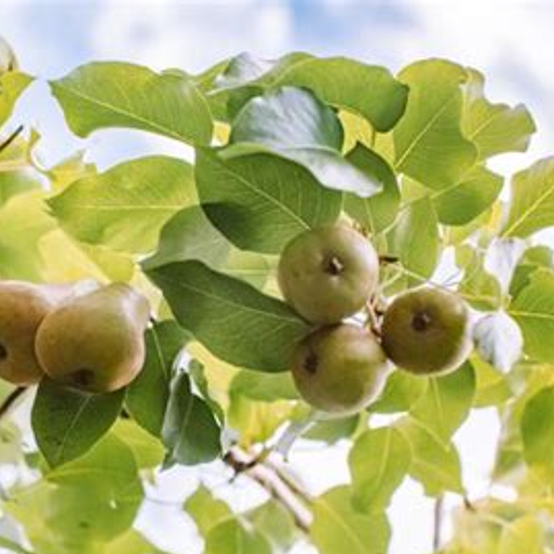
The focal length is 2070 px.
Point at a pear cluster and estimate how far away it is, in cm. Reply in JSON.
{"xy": [351, 347], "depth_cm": 94.2}
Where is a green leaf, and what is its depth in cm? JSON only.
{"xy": [231, 316], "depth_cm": 95.5}
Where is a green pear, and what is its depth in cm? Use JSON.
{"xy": [95, 338], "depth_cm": 94.8}
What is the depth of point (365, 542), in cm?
131.2
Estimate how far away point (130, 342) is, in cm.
96.5
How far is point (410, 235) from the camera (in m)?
0.98
